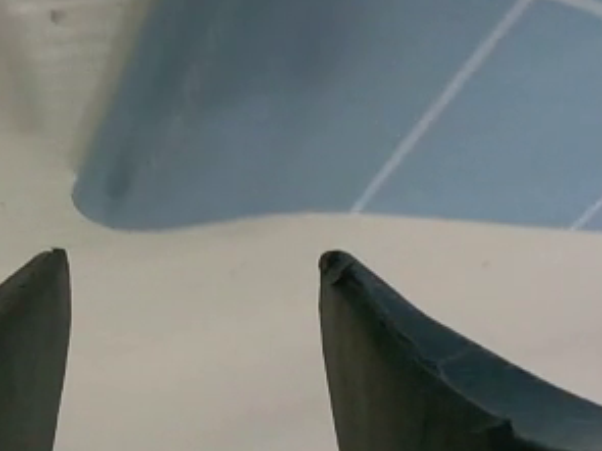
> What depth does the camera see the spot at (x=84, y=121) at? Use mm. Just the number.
153
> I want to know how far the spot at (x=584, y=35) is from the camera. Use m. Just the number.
0.181
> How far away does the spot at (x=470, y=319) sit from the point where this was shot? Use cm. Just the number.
29.1
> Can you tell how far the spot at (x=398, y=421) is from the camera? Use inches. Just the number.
3.6
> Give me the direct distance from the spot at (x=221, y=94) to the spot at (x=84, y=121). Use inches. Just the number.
1.1
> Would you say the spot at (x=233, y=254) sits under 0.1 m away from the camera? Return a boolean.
false
